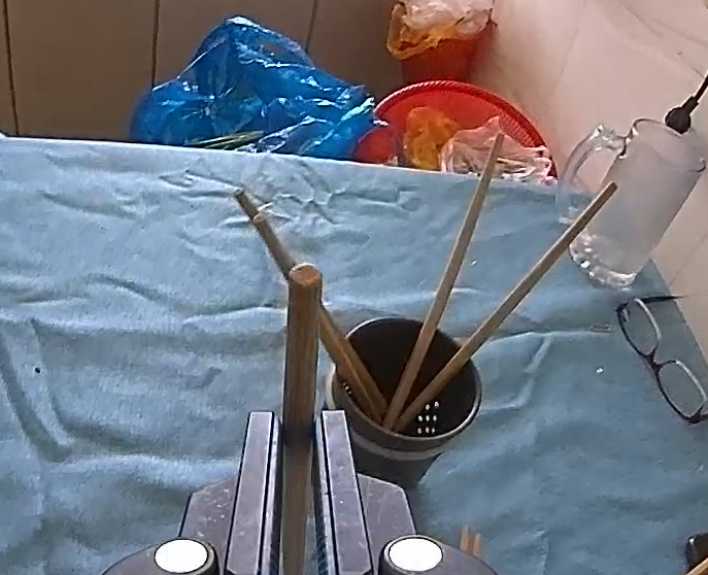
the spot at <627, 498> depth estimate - 17.0 in
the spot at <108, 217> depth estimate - 19.5 in
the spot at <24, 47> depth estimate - 50.7 in
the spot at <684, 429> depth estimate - 19.4 in
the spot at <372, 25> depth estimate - 56.4 in
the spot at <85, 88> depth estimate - 55.4 in
